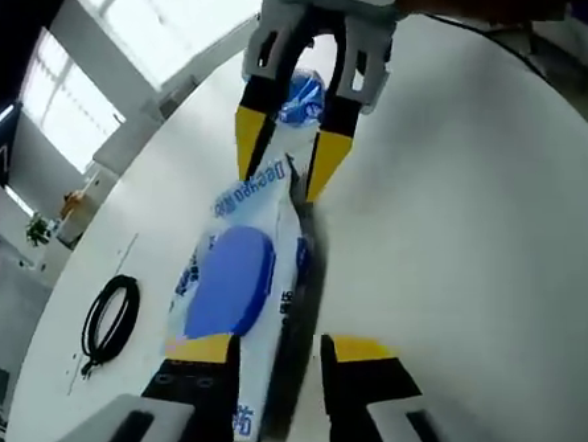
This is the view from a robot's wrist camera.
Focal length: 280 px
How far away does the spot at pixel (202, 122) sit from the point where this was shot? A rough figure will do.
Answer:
64 centimetres.
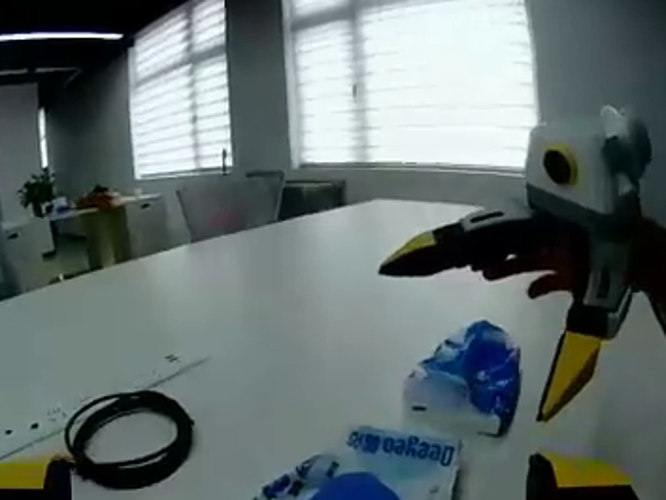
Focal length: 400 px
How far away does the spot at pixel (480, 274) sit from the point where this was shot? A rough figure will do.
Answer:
76 centimetres.
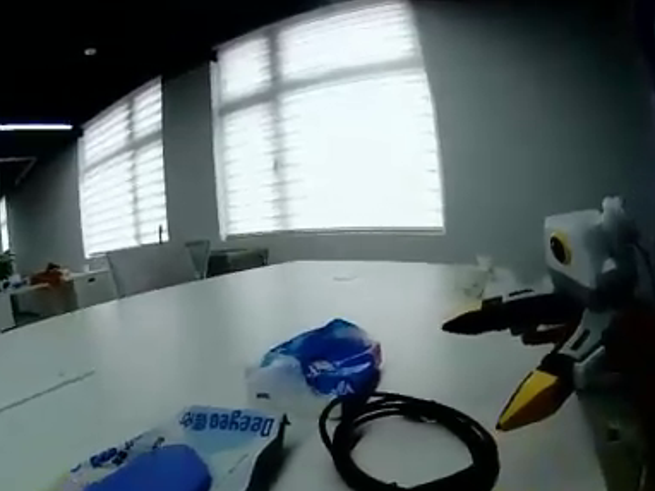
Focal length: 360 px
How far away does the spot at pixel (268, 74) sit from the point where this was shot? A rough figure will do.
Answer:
264 centimetres.
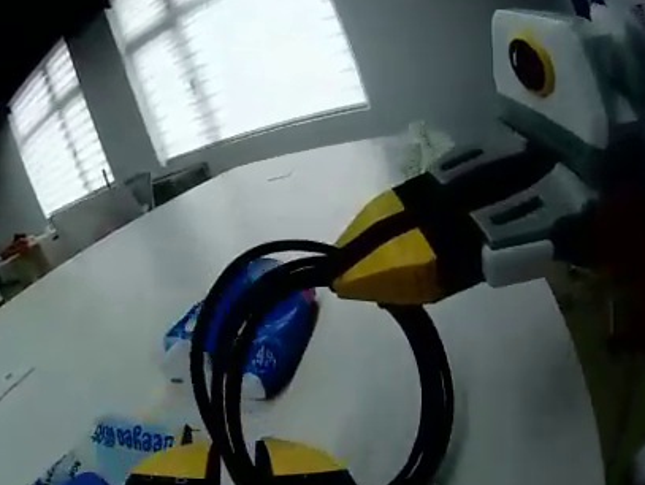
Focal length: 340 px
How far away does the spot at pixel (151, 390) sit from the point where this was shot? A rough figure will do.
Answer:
24 centimetres.
